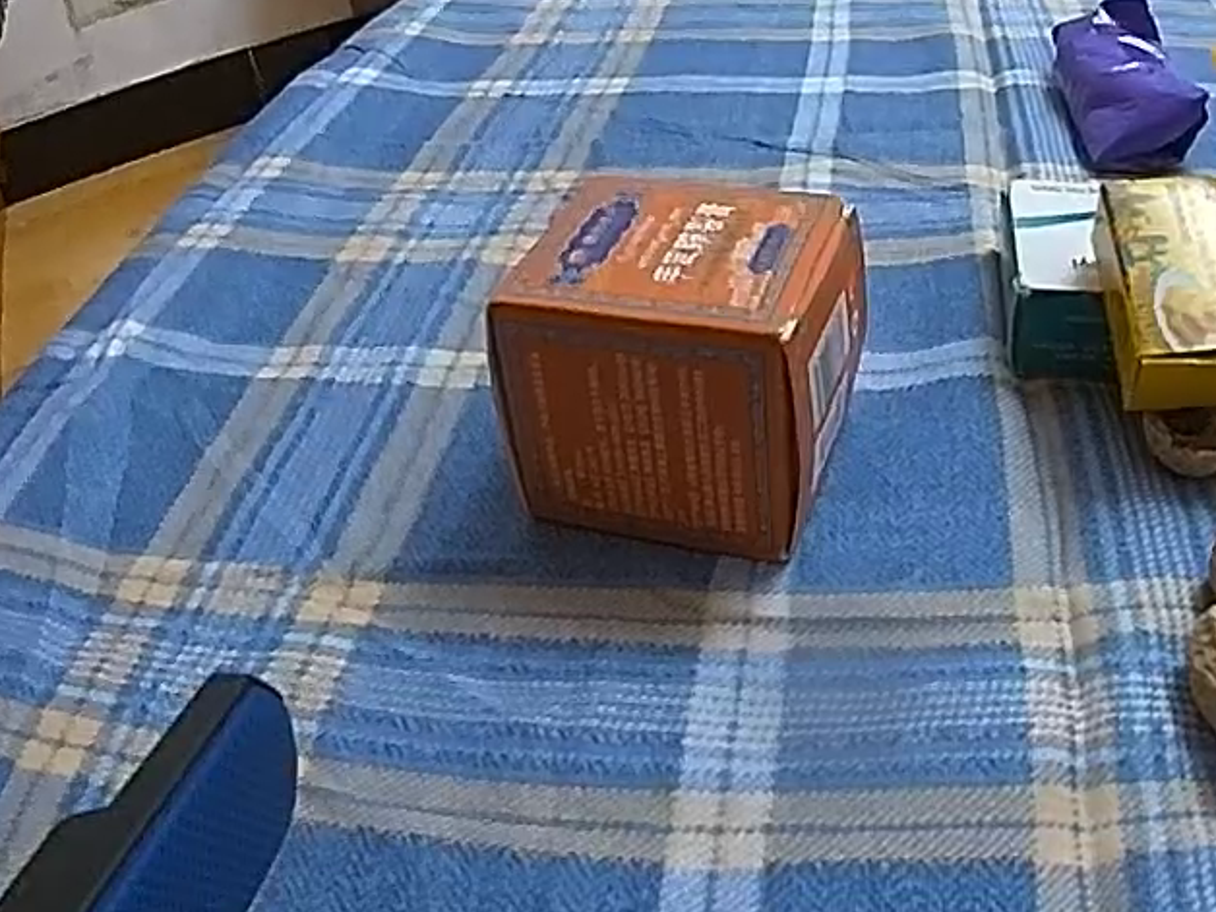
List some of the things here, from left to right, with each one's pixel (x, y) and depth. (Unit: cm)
brown cardboard box: [672, 361], 17.3 cm
small teal box: [1058, 326], 22.0 cm

